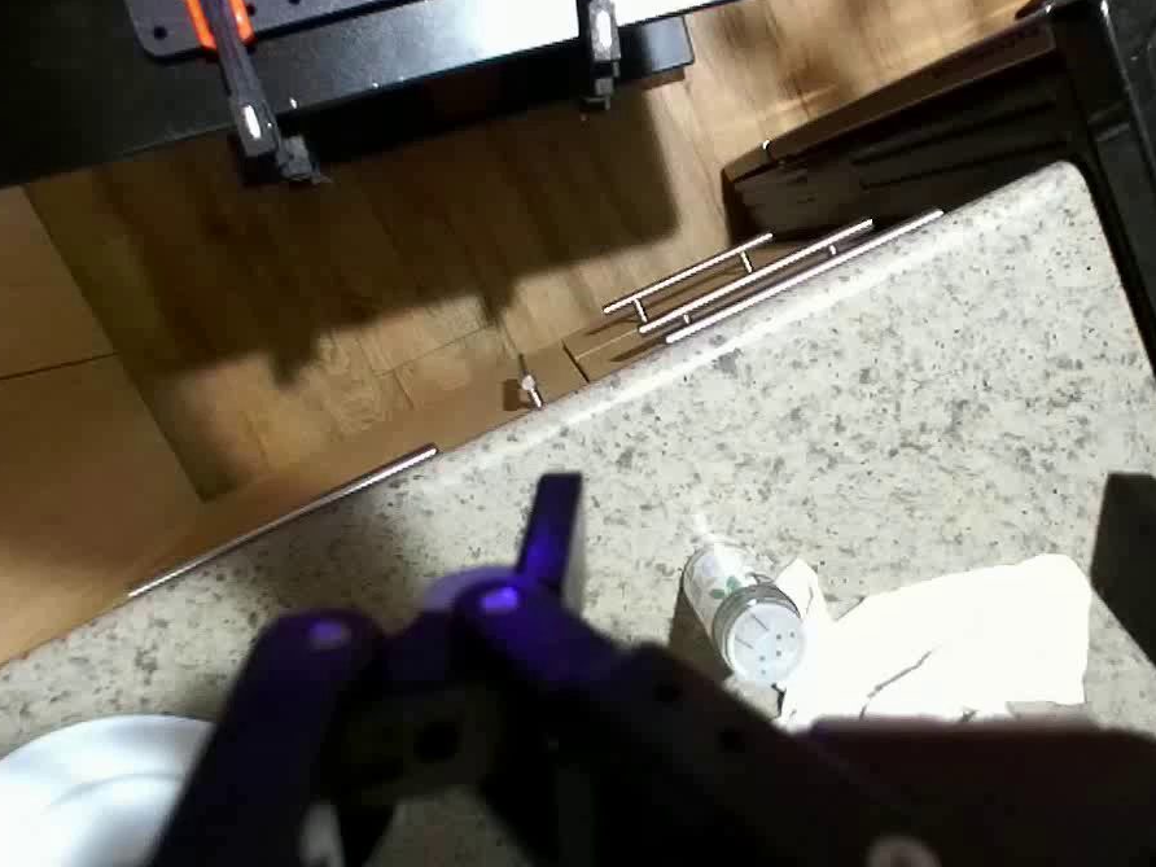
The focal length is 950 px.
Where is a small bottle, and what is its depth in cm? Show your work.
Position in the image: (747, 609)
Opposite edges: (710, 636), (771, 581)
Size in the image = sqrt((771 - 710)^2 + (636 - 581)^2) = 82 px
Actual size: about 3.9 cm
Depth = focal length * actual size / size in the image = 950 * 3.9 / 82 = 45.2 cm
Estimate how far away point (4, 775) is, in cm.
48.5
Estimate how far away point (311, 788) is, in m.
0.085
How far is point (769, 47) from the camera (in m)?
1.328
